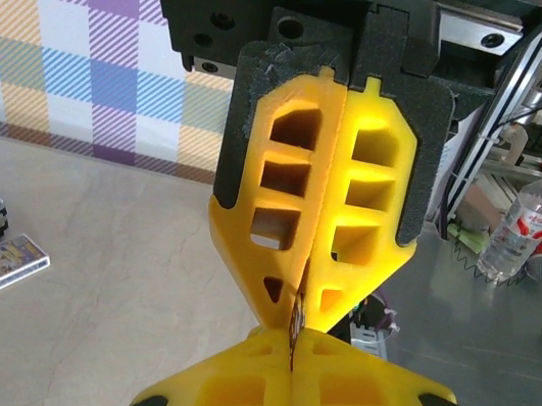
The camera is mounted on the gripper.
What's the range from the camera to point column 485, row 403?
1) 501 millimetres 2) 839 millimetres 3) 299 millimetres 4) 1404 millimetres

1

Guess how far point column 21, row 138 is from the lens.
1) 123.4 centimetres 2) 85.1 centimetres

2

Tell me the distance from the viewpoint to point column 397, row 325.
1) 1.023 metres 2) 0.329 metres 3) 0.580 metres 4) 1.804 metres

3

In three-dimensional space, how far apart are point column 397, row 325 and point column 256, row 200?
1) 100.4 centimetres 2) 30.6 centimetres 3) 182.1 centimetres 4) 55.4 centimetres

4

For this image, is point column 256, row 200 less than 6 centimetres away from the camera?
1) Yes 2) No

2

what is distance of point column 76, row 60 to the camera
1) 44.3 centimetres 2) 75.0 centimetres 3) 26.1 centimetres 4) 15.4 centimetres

2

